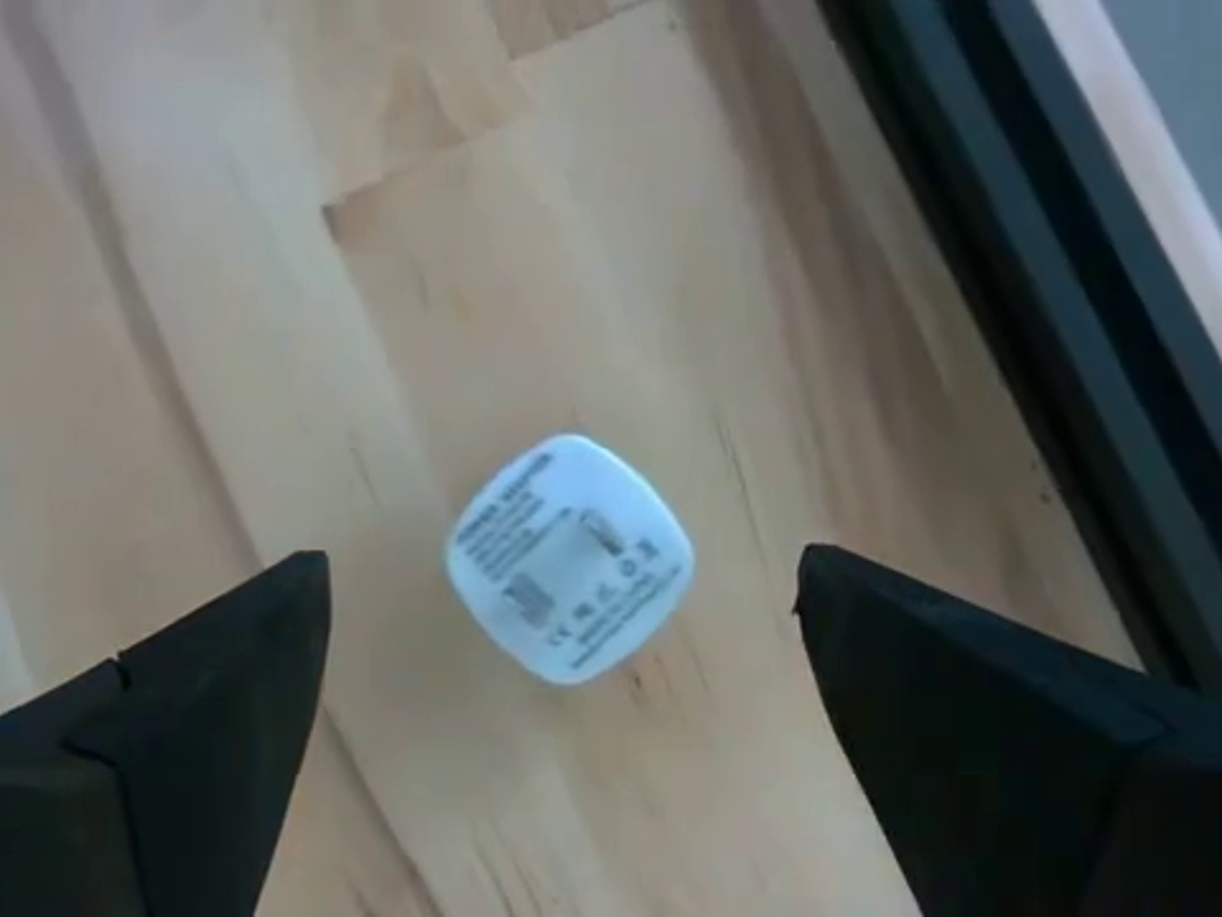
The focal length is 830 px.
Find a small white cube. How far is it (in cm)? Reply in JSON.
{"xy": [568, 561], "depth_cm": 11.3}
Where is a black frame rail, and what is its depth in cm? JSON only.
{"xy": [1073, 332], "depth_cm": 12.5}
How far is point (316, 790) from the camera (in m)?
0.153
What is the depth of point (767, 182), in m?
0.146
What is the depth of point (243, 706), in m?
0.078
